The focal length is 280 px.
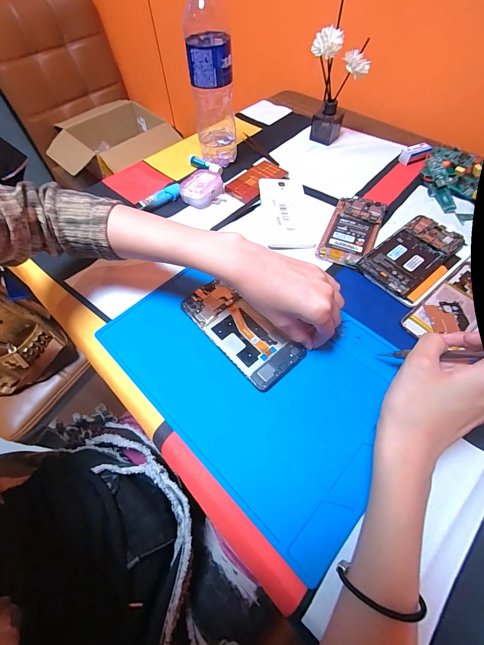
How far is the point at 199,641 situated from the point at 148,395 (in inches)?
10.78

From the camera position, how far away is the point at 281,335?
325 millimetres

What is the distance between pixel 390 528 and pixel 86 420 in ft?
1.450

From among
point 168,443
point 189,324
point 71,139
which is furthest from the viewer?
point 71,139

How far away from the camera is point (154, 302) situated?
0.360 meters

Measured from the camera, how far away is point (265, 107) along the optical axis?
64.3cm

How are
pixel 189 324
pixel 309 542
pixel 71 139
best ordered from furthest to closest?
pixel 71 139
pixel 189 324
pixel 309 542

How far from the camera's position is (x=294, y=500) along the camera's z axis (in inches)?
9.78

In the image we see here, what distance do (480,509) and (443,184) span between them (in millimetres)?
451

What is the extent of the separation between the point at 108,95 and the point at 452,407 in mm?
1477

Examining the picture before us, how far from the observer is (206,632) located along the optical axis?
0.311 metres

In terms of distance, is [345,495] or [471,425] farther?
[345,495]

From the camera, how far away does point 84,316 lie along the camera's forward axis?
1.147 feet

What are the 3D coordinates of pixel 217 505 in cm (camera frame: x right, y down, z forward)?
(-2.1, 16.2, 25.1)

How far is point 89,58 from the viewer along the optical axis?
100.9 cm

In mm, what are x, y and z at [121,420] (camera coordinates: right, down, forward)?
(-189, 153, 445)

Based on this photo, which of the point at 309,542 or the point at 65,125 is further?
the point at 65,125

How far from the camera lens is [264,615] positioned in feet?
1.087

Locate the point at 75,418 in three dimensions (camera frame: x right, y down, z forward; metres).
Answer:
(-0.267, 0.154, 0.457)

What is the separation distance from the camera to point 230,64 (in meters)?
0.407

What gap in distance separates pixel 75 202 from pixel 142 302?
0.128m

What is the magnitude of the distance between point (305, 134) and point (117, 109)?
2.934 feet

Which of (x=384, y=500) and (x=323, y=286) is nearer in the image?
(x=384, y=500)
